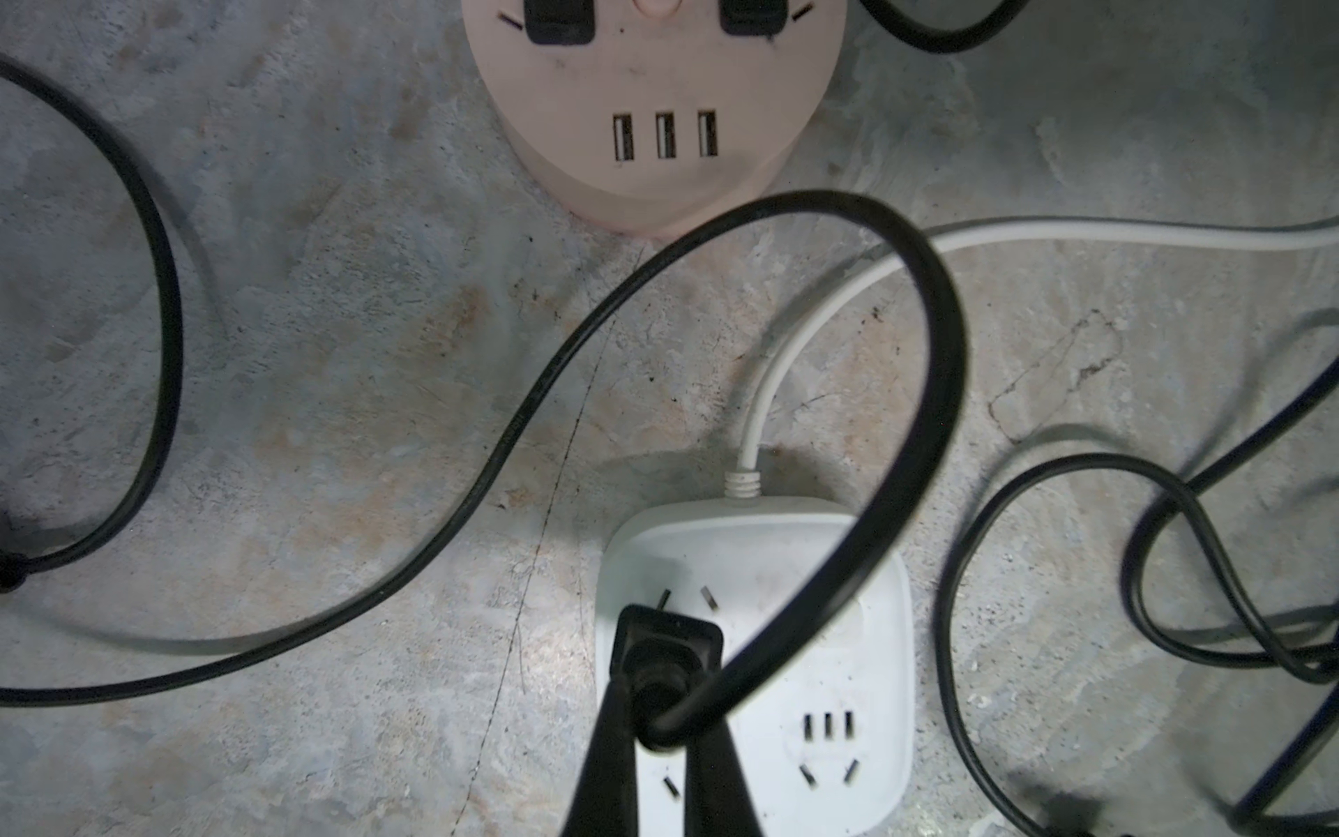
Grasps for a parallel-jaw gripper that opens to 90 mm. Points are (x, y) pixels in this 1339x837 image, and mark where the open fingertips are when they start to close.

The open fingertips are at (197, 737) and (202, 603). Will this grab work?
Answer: Yes

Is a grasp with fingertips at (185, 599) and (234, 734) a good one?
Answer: Yes

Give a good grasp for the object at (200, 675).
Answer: [[181, 628], [205, 711]]

